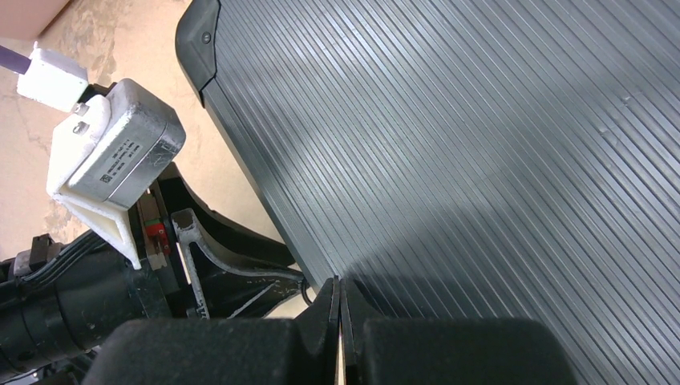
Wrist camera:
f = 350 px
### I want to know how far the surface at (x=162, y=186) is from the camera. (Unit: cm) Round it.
Approx. 20 cm.

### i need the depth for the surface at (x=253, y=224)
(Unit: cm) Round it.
Approx. 31 cm.

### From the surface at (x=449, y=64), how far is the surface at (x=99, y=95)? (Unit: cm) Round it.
Approx. 14 cm.

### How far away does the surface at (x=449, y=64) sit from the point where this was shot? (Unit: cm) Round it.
Approx. 13 cm.

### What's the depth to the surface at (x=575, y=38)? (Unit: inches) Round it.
Approx. 4 in.

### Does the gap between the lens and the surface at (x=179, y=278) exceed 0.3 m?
No.

